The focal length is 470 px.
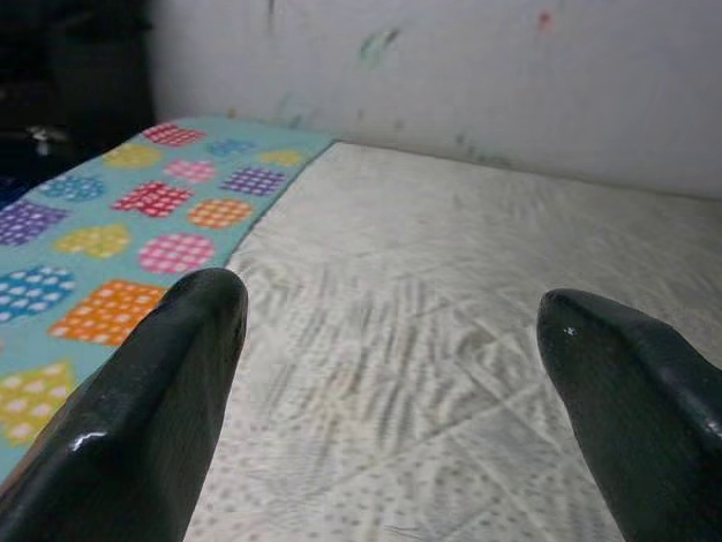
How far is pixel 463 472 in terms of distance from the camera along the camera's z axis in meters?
0.51

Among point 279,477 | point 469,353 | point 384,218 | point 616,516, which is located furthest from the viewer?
point 384,218

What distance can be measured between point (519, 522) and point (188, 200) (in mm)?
843

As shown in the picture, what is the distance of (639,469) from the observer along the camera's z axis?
0.07 meters

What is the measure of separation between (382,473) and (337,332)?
0.23 meters

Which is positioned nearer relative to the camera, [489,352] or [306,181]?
[489,352]

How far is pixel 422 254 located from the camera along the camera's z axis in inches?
35.15

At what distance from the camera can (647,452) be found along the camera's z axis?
2.66 inches

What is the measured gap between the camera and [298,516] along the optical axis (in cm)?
45.2

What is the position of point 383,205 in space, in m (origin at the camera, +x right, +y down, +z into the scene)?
(0.051, -0.146, 1.058)

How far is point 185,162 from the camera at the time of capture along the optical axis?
114.6 cm

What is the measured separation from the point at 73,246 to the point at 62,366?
310 millimetres

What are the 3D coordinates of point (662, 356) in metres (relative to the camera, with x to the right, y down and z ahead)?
(0.044, 0.013, 0.068)

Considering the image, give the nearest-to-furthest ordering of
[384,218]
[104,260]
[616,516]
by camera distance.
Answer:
[616,516], [104,260], [384,218]

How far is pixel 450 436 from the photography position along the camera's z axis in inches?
21.42

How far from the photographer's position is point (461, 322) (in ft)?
2.39

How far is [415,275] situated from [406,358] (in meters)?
0.21

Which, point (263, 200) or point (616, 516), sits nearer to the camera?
point (616, 516)

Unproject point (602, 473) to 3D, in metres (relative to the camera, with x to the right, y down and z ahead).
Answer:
(0.041, 0.035, 0.080)

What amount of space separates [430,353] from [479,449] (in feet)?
0.52

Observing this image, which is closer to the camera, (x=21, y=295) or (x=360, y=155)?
(x=21, y=295)

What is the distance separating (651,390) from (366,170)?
1.20 metres

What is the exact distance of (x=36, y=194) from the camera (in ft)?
3.14
